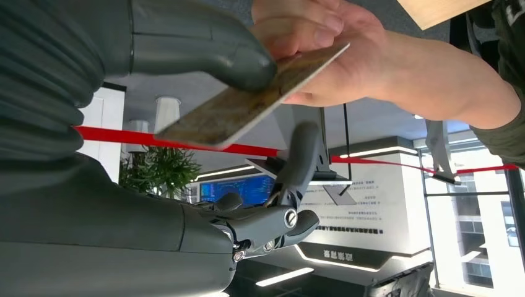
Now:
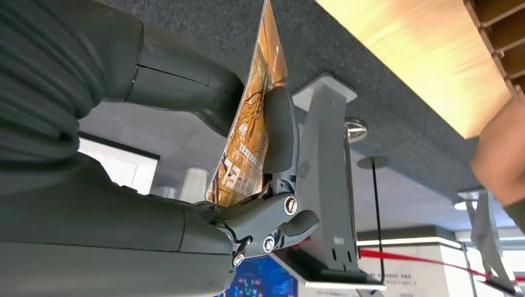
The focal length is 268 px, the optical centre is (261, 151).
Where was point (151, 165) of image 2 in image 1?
[119, 98]
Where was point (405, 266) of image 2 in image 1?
[369, 174]
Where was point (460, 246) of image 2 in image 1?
[416, 152]
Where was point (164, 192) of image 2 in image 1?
[137, 126]
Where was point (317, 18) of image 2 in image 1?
out of view
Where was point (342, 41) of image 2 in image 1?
out of view
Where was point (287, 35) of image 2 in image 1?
out of view
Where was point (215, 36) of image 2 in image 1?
out of view
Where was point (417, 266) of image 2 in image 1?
[380, 172]
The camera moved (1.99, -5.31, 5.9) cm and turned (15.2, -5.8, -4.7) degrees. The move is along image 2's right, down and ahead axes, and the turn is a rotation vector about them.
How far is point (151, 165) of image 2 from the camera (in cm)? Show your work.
Same point in image 1: (119, 98)
Lens distortion: small
Without the rotation = (119, 98) rotated by (-15.2, 5.8, 4.7) degrees = (156, 161)
Shift in x = 156 − 151 = 5 px, too small to triangulate
Estimated depth ≈ 259.6 cm
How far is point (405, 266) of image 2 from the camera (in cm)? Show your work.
Same point in image 1: (369, 174)
Lens distortion: small
Without the rotation = (369, 174) rotated by (-15.2, 5.8, 4.7) degrees = (405, 264)
Shift in y = 264 − 266 = -2 px, too small to triangulate
Estimated depth ≈ 473.8 cm
